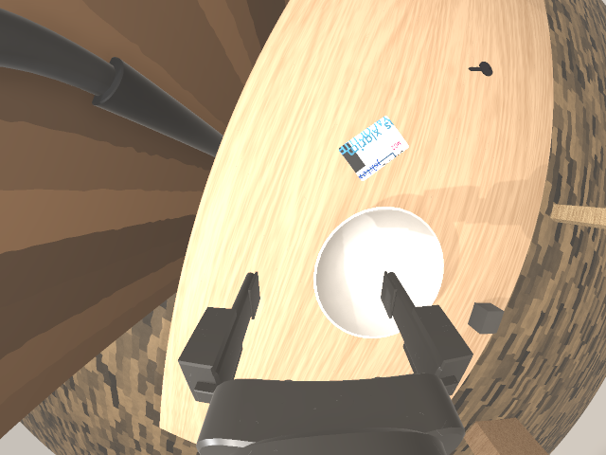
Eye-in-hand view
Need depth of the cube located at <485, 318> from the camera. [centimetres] 31.6 centimetres
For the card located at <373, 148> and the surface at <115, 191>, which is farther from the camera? the surface at <115, 191>
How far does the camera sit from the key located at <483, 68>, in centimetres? 30.5 centimetres
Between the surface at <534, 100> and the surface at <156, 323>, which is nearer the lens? the surface at <534, 100>
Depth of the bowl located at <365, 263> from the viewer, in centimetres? 33.9 centimetres
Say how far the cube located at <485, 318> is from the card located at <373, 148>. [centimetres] 30.9 centimetres
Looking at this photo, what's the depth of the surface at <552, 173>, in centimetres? 101.1 centimetres
